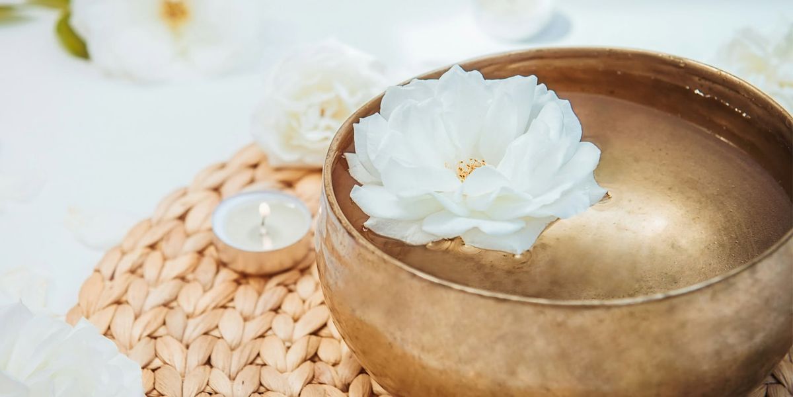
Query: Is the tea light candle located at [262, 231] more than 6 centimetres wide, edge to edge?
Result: No.
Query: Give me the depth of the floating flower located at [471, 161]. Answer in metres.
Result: About 0.436 metres.
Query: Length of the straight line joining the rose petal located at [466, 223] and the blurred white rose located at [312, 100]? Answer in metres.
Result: About 0.181 metres.
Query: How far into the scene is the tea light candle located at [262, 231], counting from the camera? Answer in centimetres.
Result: About 53.0 centimetres.
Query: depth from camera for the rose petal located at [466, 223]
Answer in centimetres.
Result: About 40.4 centimetres.
